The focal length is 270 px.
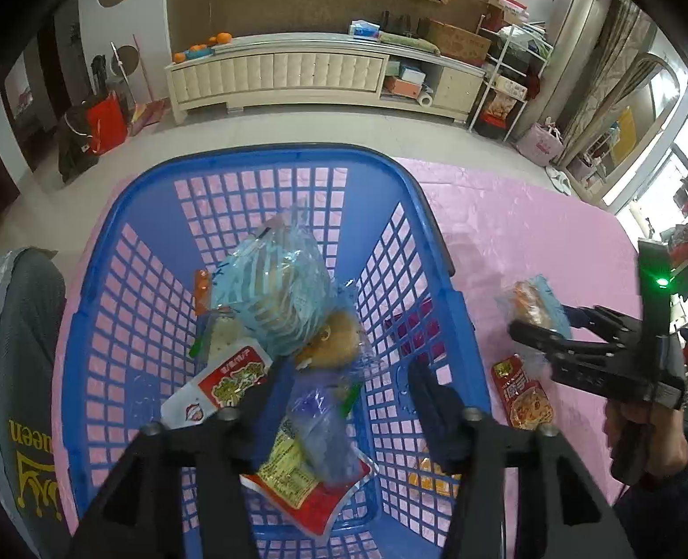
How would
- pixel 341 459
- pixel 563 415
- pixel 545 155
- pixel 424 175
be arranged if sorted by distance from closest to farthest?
pixel 341 459 → pixel 563 415 → pixel 424 175 → pixel 545 155

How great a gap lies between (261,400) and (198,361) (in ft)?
0.427

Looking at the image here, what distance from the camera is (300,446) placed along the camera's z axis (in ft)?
0.494

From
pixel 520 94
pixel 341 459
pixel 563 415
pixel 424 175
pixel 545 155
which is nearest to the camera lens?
pixel 341 459

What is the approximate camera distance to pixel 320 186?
15.9cm

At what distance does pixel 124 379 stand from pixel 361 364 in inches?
5.88

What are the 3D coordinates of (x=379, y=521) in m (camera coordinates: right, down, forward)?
(0.025, 0.172, 0.135)

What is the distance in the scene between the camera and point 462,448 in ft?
0.204

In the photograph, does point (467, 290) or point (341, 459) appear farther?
point (467, 290)

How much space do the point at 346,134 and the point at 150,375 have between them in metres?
1.214

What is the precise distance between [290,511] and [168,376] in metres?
0.121

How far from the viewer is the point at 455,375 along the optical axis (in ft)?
0.303

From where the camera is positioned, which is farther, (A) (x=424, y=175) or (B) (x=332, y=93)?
(B) (x=332, y=93)

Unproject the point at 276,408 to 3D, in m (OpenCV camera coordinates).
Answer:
(-0.025, 0.046, 0.087)

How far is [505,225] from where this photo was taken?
31.5 centimetres

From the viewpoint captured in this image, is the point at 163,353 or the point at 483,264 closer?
the point at 163,353

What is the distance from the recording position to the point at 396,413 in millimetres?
144

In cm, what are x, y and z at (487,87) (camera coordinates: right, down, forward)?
(78.2, -107.9, 107.1)

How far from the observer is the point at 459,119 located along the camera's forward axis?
1310 mm

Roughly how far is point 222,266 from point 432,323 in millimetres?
111

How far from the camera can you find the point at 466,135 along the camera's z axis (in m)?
1.289

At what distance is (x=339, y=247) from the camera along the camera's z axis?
7.86 inches

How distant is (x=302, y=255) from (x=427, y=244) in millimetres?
68
